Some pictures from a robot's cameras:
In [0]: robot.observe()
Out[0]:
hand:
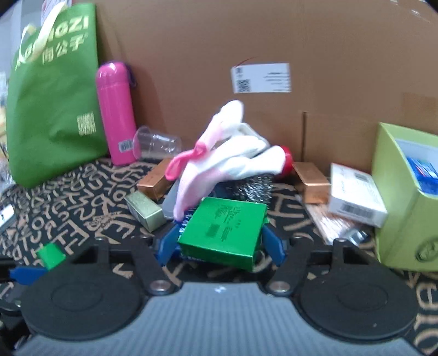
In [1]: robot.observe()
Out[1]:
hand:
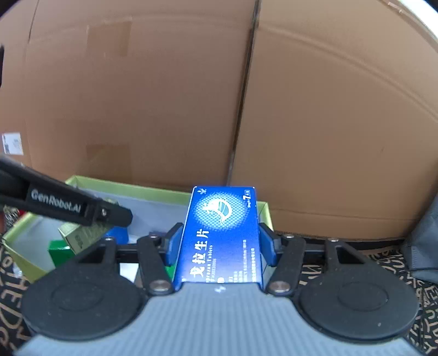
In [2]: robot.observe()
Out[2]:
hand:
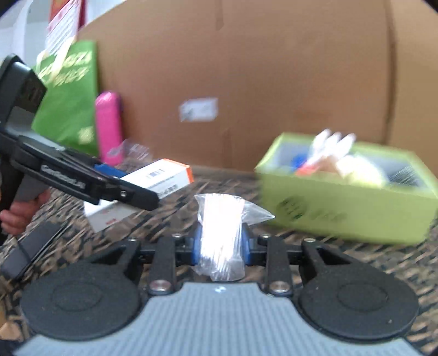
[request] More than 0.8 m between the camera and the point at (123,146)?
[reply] No
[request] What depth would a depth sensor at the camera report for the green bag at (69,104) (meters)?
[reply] 0.444
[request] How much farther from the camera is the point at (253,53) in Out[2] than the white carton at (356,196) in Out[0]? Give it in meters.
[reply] 0.152
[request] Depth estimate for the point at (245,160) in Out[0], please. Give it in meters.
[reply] 0.202
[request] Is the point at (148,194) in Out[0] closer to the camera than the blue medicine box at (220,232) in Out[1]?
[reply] No
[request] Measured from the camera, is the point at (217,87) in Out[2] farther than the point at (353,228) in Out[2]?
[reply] Yes
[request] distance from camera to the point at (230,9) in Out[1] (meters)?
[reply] 0.170
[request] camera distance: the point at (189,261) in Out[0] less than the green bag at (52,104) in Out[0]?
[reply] Yes
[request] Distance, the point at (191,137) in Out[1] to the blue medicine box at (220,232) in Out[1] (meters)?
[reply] 0.139
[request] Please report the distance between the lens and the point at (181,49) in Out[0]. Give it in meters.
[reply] 0.271
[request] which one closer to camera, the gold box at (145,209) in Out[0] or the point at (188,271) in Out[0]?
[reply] point at (188,271) in Out[0]
